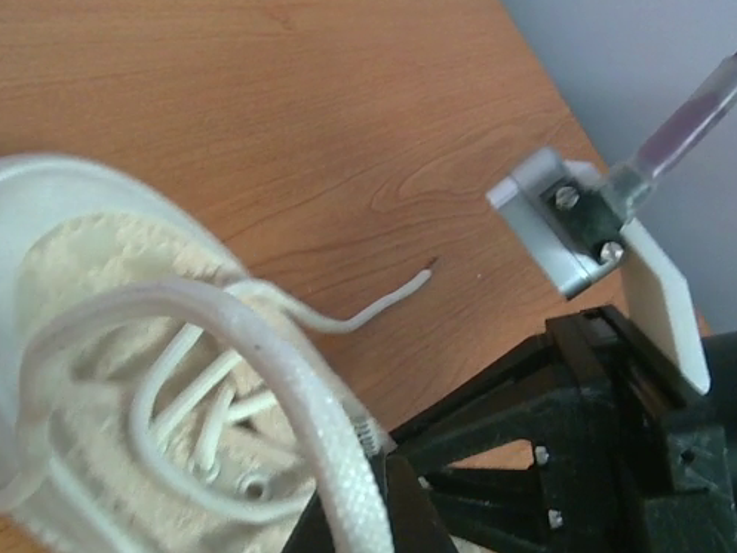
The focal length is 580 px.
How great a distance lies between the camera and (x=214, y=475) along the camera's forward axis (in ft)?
0.489

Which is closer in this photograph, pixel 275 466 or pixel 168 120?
pixel 275 466

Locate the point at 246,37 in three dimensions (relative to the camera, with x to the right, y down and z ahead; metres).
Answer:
(-0.065, -0.128, 0.310)

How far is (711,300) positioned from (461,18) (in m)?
0.385

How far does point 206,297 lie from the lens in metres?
0.077

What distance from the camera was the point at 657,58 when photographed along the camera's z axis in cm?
56.2

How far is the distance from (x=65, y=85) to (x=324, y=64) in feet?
0.504

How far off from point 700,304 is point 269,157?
0.520m

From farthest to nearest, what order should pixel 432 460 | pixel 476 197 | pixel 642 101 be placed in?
1. pixel 642 101
2. pixel 476 197
3. pixel 432 460

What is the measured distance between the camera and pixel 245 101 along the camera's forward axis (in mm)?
290

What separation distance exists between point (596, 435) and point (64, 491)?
138mm

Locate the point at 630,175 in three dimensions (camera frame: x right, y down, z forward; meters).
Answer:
(0.067, -0.026, 0.148)

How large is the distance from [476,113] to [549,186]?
0.966 ft

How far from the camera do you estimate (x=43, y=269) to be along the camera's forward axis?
14.8 cm

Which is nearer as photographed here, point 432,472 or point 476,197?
point 432,472

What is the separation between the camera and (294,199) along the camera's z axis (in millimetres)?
283

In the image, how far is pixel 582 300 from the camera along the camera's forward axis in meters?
0.414

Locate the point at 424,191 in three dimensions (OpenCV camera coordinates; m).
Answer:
(0.034, -0.051, 0.351)

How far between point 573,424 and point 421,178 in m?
0.220

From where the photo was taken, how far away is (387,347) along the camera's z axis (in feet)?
0.919

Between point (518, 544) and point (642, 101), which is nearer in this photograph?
point (518, 544)

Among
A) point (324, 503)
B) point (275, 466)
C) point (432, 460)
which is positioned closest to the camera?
point (324, 503)

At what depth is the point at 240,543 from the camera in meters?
0.149
